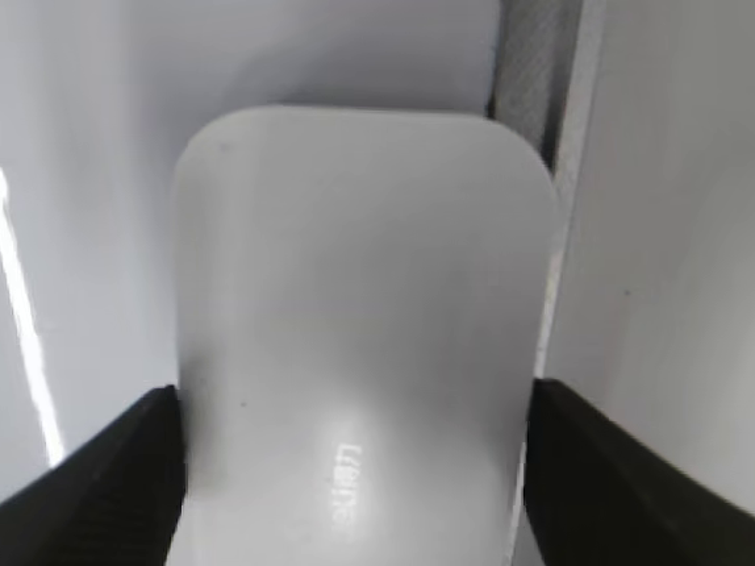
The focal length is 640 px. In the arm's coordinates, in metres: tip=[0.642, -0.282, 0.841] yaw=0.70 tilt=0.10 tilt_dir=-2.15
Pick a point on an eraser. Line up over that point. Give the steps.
Eraser: at (357, 291)
Where the gripper would land: (353, 427)
Offset right in the picture ≈ 0.001 m
Offset up in the picture ≈ 0.032 m
Picture right, in the arm's axes = (cos(yaw), sin(yaw)) = (cos(0.70), sin(0.70)) = (0.765, 0.644)
Picture up, in the arm's axes = (-sin(yaw), cos(yaw)) = (-0.644, 0.765)
Move = offset right · picture right + offset up · picture up = 0.001 · (0.765, 0.644) + 0.032 · (-0.644, 0.765) = (-0.020, 0.025) m
Target = tip + move = (0.642, -0.282) + (-0.020, 0.025) = (0.622, -0.257) m
Length of the move = √((-0.020)² + 0.025²) = 0.032 m
Already lined up (within 0.02 m)? 0.032 ≥ 0.02, so no
